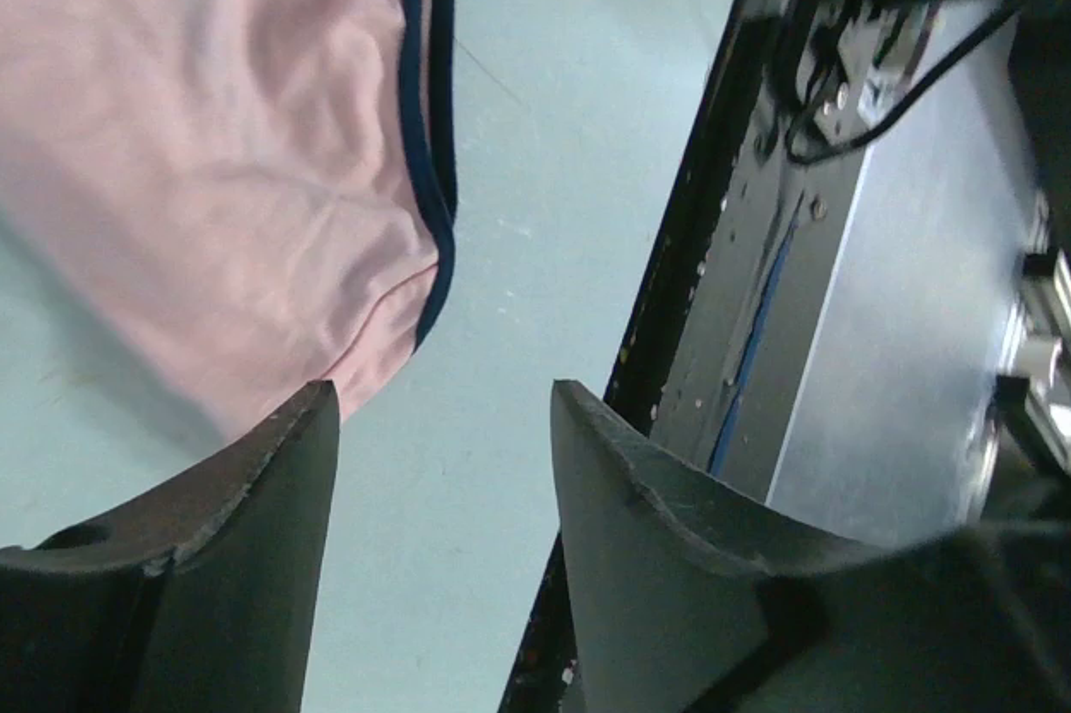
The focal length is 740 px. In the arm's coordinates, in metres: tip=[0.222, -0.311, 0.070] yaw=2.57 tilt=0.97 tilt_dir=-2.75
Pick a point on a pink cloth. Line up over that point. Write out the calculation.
Pink cloth: at (134, 41)
Spot straight below the gripper: (292, 353)
Gap right in the image ≈ -0.037 m
Gap up in the image ≈ 0.076 m
Image right, in the arm's axes = (cos(yaw), sin(yaw)) = (cos(2.57), sin(2.57)) = (-0.841, 0.541)
Image up, in the arm's axes = (-sin(yaw), cos(yaw)) = (-0.541, -0.841)
Move = gap right × image right + gap up × image up = -0.037 × (-0.841, 0.541) + 0.076 × (-0.541, -0.841) = (-0.010, -0.084) m
Target = tip + move = (0.222, -0.311) + (-0.010, -0.084) = (0.212, -0.395) m
Length of the move = √((-0.010)² + (-0.084)²) = 0.085 m
Lined up to begin with (within 0.02 m)? 0.085 ≥ 0.02, so no
